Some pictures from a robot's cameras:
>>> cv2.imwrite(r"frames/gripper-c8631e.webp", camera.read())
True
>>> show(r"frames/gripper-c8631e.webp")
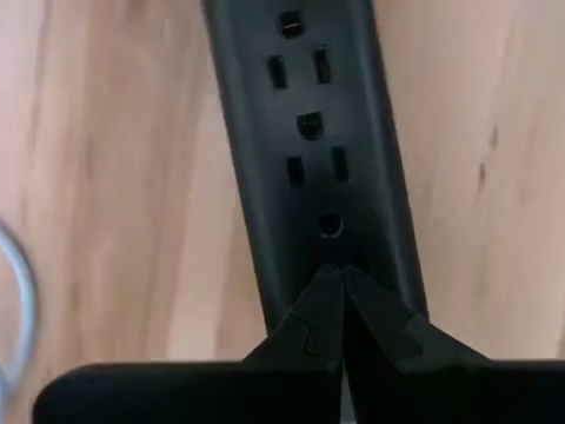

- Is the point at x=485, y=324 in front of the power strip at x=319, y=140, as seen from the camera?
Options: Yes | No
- No
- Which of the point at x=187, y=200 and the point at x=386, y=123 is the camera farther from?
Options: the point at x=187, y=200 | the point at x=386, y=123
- the point at x=187, y=200
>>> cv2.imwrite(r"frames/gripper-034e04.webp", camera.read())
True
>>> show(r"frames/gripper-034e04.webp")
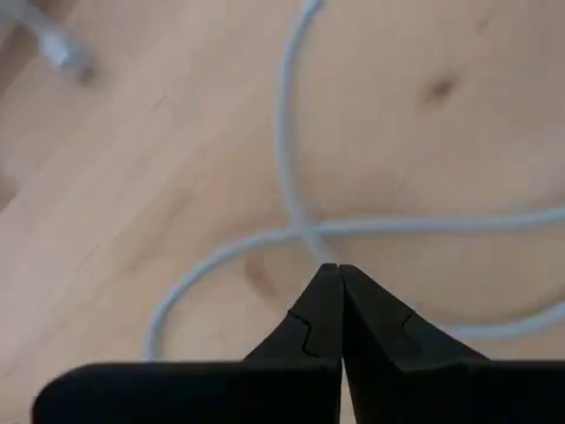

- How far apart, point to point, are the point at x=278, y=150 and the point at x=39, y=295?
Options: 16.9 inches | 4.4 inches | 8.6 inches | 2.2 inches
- 4.4 inches
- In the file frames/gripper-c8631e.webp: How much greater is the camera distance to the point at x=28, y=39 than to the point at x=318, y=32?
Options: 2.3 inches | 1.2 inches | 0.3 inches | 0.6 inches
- 1.2 inches
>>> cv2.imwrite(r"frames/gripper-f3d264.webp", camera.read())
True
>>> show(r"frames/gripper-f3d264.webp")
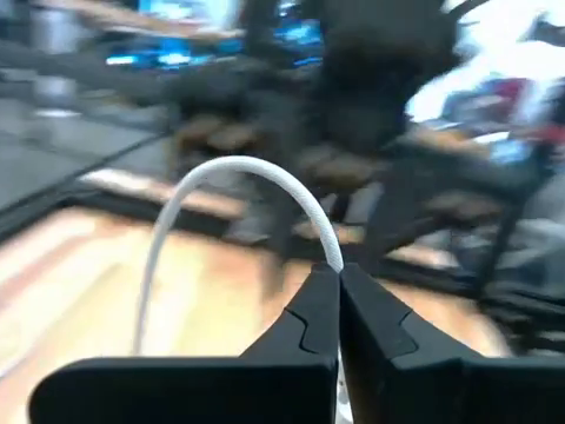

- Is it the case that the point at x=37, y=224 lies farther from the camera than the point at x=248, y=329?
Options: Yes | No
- Yes
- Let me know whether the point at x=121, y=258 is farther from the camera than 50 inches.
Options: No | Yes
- No
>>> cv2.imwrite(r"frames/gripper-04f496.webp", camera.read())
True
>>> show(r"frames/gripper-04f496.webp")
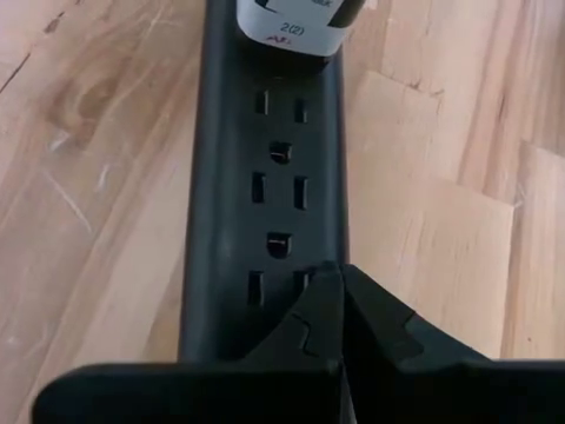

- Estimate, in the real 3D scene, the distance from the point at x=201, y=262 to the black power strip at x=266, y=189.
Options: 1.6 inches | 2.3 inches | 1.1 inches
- 1.1 inches
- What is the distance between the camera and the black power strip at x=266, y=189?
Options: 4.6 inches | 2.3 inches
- 4.6 inches
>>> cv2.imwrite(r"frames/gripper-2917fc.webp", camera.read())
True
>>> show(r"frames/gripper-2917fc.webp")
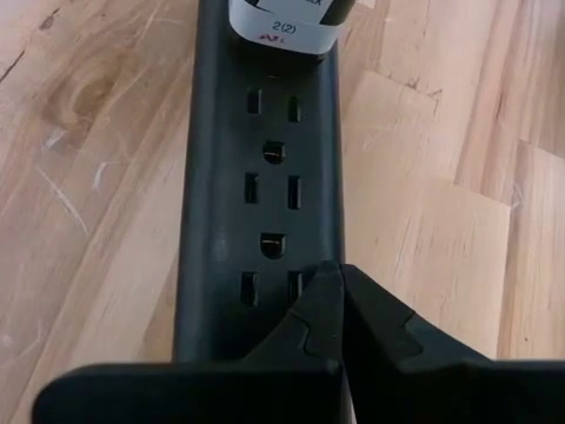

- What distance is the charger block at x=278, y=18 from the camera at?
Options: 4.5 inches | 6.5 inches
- 4.5 inches
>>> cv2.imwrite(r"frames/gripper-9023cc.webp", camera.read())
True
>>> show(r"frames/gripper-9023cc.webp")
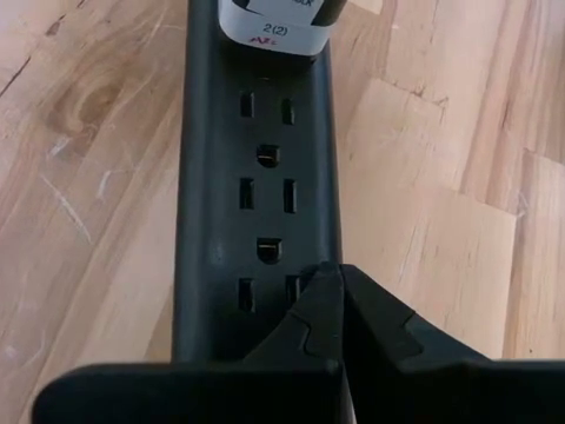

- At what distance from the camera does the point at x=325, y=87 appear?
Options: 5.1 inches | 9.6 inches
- 5.1 inches
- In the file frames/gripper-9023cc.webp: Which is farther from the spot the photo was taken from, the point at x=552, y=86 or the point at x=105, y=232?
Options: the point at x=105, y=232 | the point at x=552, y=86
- the point at x=552, y=86
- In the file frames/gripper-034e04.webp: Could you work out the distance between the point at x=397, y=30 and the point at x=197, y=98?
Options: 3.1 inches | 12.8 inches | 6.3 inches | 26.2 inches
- 3.1 inches
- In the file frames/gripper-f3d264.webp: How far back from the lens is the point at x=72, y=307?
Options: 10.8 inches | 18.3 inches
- 18.3 inches
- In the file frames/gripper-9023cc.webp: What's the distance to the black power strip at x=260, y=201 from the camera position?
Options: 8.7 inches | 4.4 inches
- 4.4 inches
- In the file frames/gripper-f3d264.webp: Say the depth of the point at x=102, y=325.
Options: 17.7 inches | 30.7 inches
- 17.7 inches
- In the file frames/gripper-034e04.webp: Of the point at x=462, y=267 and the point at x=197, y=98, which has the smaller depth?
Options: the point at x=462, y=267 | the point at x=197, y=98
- the point at x=462, y=267
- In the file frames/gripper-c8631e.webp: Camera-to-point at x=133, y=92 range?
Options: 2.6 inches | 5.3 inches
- 5.3 inches
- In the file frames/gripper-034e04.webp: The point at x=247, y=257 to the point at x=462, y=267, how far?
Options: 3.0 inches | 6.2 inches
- 3.0 inches
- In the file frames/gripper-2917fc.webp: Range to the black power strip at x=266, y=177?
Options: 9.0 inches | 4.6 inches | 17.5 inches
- 4.6 inches
